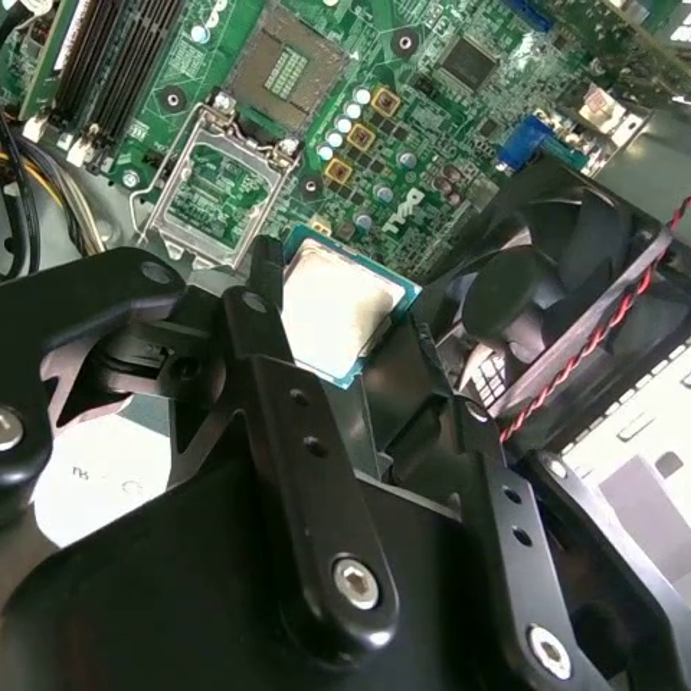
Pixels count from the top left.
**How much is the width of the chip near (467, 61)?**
2.1 centimeters

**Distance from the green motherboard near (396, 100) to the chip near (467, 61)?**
3.5 centimeters

